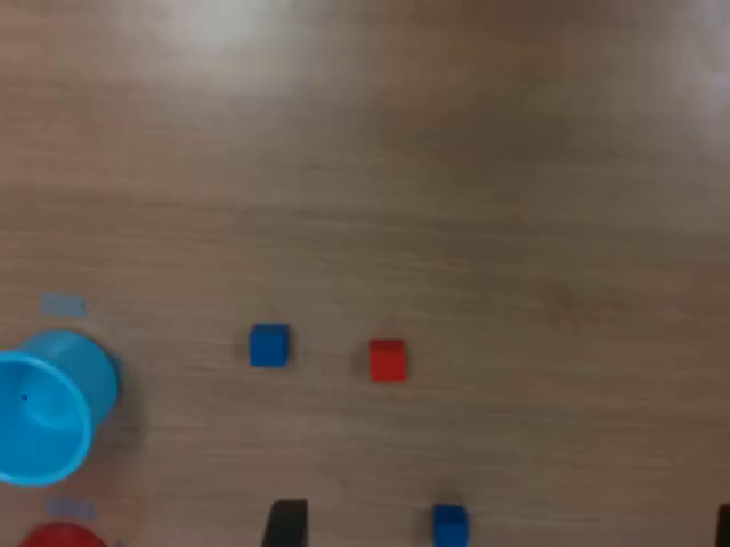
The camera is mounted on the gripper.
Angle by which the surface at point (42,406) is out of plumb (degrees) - 87 degrees
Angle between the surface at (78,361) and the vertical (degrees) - 6 degrees
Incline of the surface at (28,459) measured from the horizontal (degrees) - 90 degrees
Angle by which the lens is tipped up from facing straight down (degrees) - 14 degrees
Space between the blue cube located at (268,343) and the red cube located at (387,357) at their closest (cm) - 6.1 centimeters
